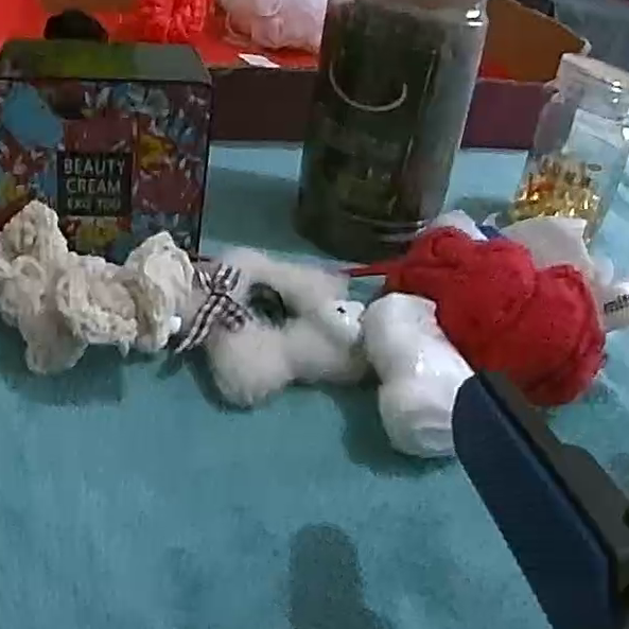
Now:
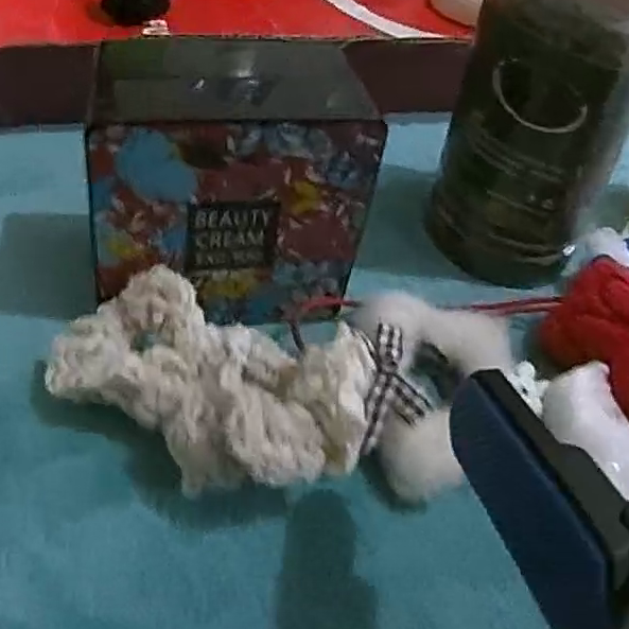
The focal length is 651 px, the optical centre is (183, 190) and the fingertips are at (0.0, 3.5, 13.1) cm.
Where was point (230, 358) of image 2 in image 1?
[80, 268]
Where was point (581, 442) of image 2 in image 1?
[394, 352]
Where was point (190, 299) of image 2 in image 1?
[53, 224]
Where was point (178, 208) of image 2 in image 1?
[50, 155]
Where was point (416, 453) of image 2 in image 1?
[236, 355]
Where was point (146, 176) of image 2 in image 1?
[24, 124]
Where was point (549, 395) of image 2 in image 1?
[365, 316]
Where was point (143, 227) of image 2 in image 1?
[23, 170]
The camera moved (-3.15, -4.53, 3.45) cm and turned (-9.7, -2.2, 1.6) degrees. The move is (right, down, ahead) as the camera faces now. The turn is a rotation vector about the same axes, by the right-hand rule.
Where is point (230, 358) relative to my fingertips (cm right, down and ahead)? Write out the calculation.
Same point in image 1: (80, 268)
Lens distortion: small
Without the rotation = (80, 268) rotated by (9.7, 2.2, -1.6) degrees = (107, 160)
Disparity in y = 160 - 358 = -198 px
Pixels from centre = 160 - 190 = -30 px
Depth = (focal length * move down - pixels from centre * move ahead) / disparity = (651 * (-4.53) - (-30) * 3.45) / (-198) = (-2949.03 - (-103.5)) / (-198) = -2845.53 / (-198) = 14.4 cm
Right of the camera = (x - centre x) * depth / focal length = (230 - 183) * 14.4 / 651 = 1.0 cm
Down from the camera = (y - centre y) * depth / focal length = (358 - 190) * 14.4 / 651 = 3.7 cm
From the fingertips = (right, down, depth) - fingertips = (1.0, 3.7, 14.4) - (0.0, 3.5, 13.1) = (1.0, 0.2, 1.3) cm
Between the fingers? maybe
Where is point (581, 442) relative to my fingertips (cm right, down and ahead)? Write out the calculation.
Same point in image 1: (394, 352)
Lens distortion: too large to triangulate
Estimated depth: about 12.1 cm
Right of the camera: about 9.1 cm
Down from the camera: about 5.8 cm
From the fingertips = (right, down, depth) - fingertips = (9.1, 5.8, 12.1) - (0.0, 3.5, 13.1) = (9.1, 2.3, -1.0) cm
Between the fingers? no
